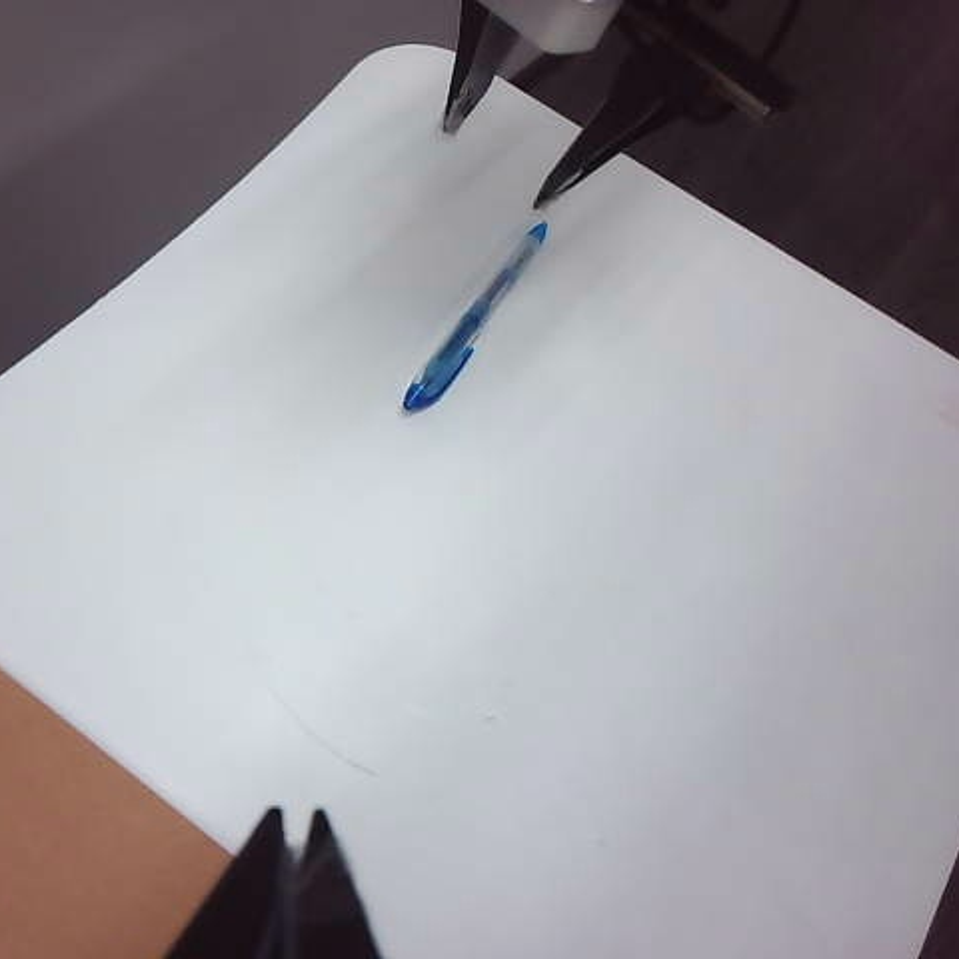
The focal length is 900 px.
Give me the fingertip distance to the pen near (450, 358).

372 mm

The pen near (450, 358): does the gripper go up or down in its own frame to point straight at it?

down

